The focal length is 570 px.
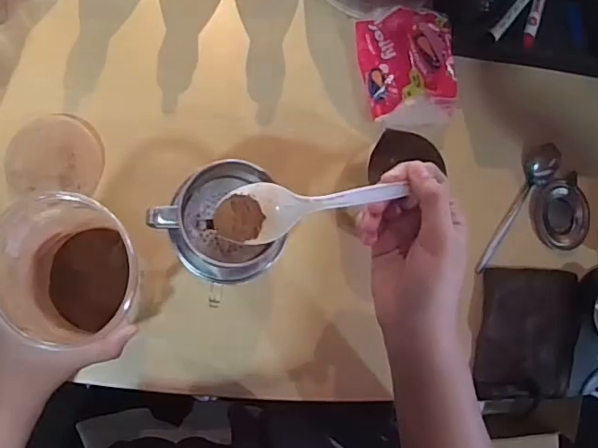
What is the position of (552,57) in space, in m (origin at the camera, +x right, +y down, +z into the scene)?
(0.301, -0.177, 0.591)

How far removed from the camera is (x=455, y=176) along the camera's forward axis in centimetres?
56.0

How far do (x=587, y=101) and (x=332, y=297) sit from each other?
382 mm

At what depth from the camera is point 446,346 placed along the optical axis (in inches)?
14.99

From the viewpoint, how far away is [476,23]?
53.9 centimetres

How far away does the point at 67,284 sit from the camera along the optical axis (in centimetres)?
44.3

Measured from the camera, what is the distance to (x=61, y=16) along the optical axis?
50.3 centimetres

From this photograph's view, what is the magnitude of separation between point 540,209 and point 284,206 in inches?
13.80

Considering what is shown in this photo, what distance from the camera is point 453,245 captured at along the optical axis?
37.2cm

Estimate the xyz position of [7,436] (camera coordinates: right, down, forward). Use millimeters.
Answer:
(-215, 174, 378)

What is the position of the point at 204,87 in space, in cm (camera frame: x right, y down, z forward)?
(-8.9, -12.9, 52.3)

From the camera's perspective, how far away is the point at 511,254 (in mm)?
549

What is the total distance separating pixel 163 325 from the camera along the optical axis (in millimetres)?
492

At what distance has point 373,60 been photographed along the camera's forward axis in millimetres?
540
